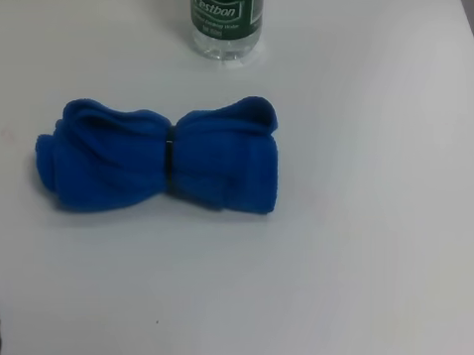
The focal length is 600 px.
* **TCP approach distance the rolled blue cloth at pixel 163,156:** 26.8cm
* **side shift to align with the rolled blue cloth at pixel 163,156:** 4.3cm to the left
